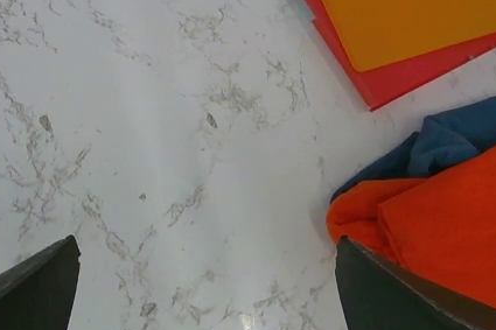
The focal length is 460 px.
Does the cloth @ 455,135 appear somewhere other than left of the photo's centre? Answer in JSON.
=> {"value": "yes"}
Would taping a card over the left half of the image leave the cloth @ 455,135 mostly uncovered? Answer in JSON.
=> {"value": "yes"}
